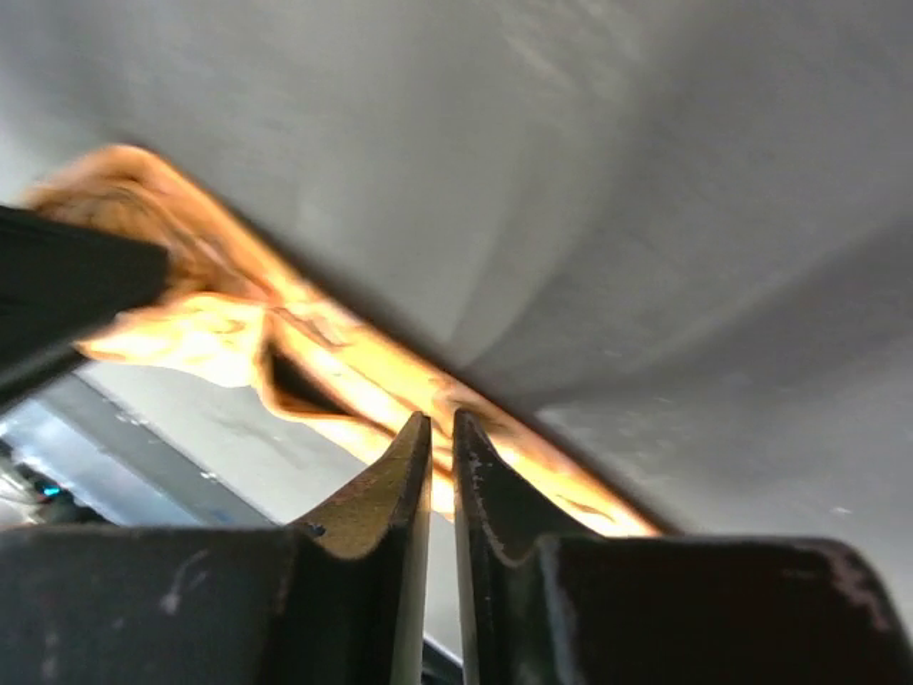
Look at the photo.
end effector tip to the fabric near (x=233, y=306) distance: 2.6 inches
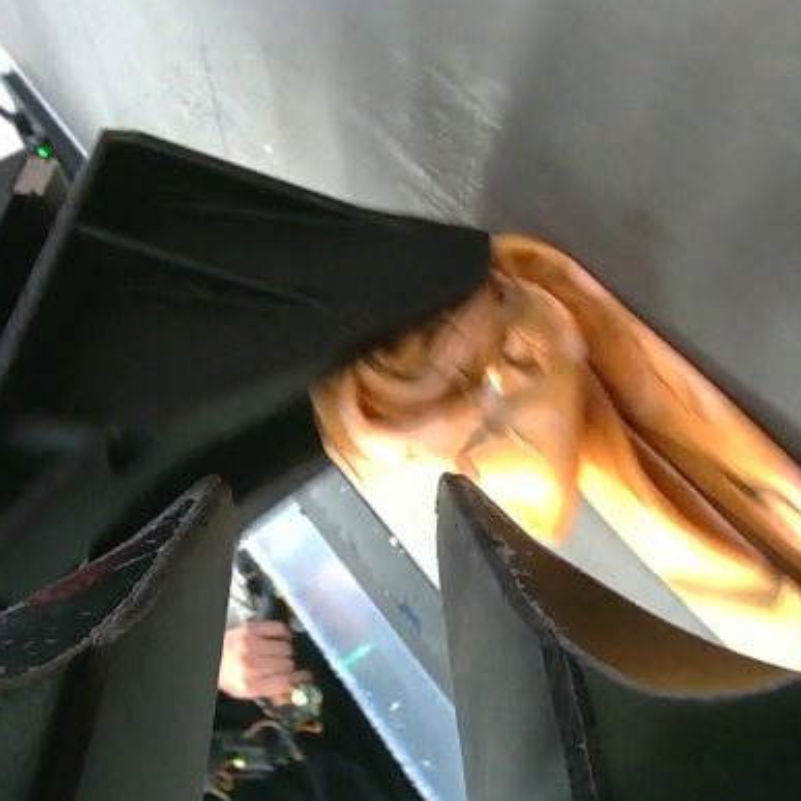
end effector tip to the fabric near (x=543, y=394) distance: 1.7 inches
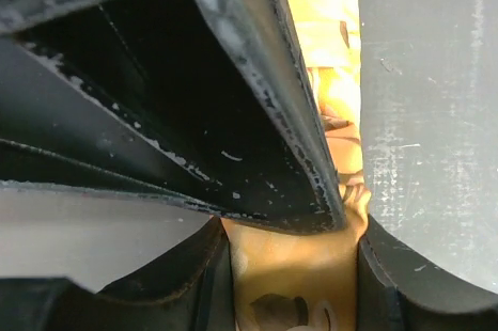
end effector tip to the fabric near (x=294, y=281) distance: 1.7 inches
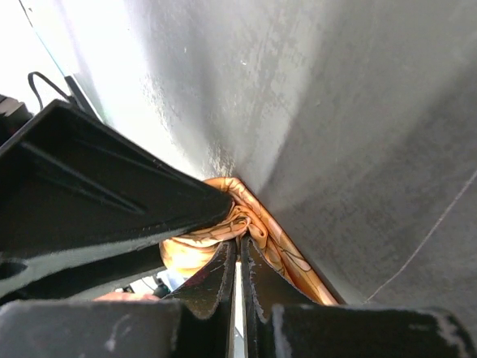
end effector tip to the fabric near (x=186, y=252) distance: 1.0 inches
